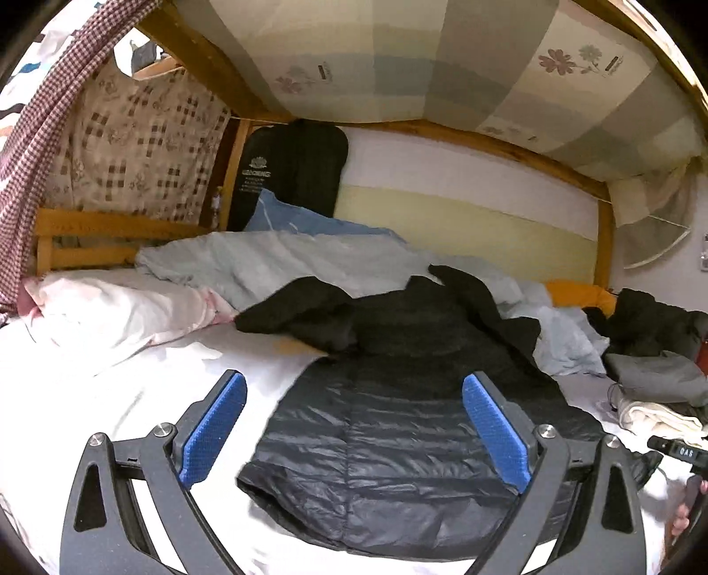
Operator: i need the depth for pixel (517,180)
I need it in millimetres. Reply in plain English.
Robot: Relative to the camera, pixel (517,180) sits at a depth of 1067 millimetres.
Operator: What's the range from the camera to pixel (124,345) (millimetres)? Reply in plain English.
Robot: From where the picture was taken, pixel (124,345) is about 342 millimetres away.
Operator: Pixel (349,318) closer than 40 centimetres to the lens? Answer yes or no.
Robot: no
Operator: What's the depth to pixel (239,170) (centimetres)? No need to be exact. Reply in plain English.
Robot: Pixel (239,170) sits 112 centimetres from the camera.
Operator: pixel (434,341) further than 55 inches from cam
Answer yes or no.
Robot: no
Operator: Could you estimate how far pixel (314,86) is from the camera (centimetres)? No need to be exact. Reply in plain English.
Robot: The depth of pixel (314,86) is 74 centimetres.
